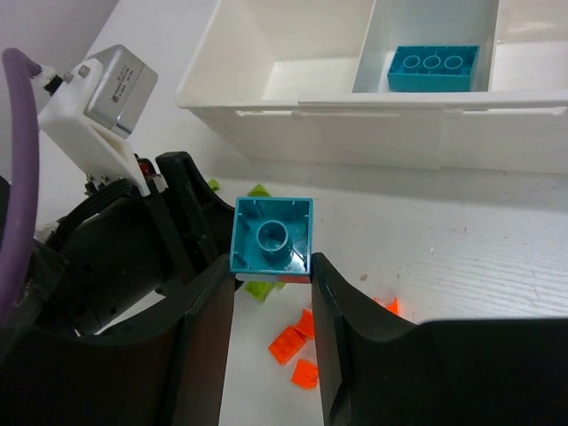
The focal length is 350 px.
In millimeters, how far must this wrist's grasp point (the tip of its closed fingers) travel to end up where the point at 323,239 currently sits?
141

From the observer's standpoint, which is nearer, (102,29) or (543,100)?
(543,100)

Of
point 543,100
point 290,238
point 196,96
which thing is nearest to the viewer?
point 290,238

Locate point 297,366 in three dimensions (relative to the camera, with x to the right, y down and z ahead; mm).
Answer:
(8, 104, 241)

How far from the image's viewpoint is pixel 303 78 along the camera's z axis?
0.360m

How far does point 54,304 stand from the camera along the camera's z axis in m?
0.157

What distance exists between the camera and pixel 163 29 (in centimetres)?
50.6

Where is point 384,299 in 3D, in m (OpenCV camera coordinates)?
(0.071, 0.060, 0.250)

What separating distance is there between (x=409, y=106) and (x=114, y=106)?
0.158 metres

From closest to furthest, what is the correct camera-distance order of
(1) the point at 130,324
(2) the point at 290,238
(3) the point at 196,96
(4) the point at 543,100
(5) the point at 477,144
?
(1) the point at 130,324, (2) the point at 290,238, (4) the point at 543,100, (5) the point at 477,144, (3) the point at 196,96

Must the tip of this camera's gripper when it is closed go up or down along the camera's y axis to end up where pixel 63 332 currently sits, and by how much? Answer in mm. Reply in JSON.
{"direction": "down", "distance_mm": 35}

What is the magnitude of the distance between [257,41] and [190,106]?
0.135 metres

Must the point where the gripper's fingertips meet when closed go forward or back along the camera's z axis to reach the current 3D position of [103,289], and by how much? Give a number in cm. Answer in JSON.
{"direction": "forward", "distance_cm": 2.5}

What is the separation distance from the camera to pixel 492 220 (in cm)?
24.3

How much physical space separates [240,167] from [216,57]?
0.332 feet

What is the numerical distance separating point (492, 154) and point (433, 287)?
0.319ft

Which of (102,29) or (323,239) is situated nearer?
(323,239)

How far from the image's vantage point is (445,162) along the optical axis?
0.844ft

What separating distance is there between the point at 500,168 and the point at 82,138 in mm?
262

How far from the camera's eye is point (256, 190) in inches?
12.30

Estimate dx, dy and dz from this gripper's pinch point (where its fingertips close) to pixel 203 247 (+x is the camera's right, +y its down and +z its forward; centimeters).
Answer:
(-4.2, -0.1, 5.4)

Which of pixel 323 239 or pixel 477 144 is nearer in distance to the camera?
pixel 477 144

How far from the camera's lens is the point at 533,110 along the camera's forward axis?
182 millimetres

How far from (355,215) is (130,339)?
0.237m

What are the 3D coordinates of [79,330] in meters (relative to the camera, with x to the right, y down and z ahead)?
(-0.099, 0.055, 0.167)

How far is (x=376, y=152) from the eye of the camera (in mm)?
265

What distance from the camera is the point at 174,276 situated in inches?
8.02
